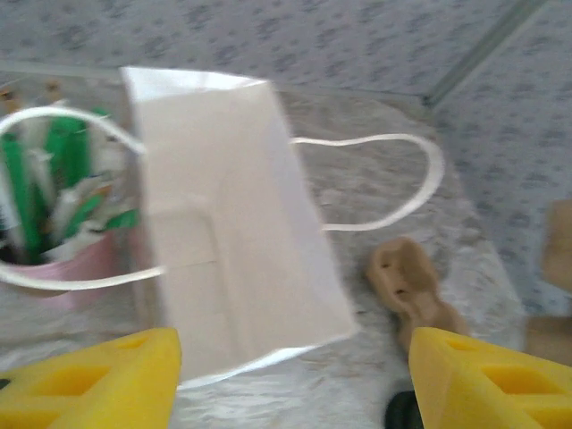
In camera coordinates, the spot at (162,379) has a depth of 0.081 m.
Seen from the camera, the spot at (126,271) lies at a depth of 0.436 m.
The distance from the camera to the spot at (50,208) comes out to 0.286 m.
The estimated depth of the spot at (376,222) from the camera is 0.624 m.
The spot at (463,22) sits 0.696 m from the camera.
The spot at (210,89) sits 0.282 m from the camera.
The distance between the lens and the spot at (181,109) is 0.294 m.
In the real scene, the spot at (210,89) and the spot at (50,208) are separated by 0.164 m, point to point.
